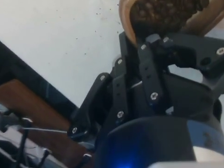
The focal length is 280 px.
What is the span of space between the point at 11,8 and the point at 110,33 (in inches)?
7.42

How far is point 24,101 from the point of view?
0.899 metres

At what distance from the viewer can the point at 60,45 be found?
1.698 feet

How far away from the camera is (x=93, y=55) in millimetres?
505

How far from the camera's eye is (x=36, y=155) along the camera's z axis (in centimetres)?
137.9

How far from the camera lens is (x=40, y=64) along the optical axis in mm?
601

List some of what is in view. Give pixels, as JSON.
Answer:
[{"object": "cup", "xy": [174, 0]}]

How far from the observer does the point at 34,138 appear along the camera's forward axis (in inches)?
45.71

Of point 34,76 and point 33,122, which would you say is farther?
point 33,122

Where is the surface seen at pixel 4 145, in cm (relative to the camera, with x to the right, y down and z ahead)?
(-58.8, 33.4, 153.1)

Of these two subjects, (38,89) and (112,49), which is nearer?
(112,49)

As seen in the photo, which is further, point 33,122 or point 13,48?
point 33,122

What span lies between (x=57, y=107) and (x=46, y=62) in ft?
1.002

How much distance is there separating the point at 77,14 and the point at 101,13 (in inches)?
1.73

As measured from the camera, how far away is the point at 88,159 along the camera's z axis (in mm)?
1047

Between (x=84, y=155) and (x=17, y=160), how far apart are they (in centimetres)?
24.2

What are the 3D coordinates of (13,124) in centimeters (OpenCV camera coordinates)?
(-34.3, 14.1, 97.8)

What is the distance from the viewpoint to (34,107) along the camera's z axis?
0.902 metres
